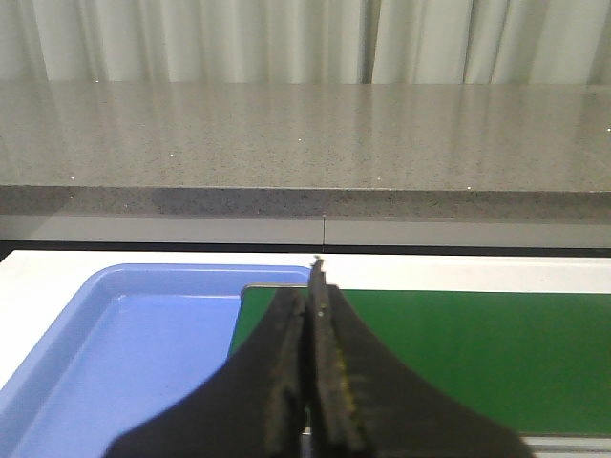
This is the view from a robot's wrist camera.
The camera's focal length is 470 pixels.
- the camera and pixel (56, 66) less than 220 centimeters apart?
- yes
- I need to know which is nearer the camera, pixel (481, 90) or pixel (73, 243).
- The nearer one is pixel (73, 243).
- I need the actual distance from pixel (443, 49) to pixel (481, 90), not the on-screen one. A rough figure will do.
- approx 14 centimeters
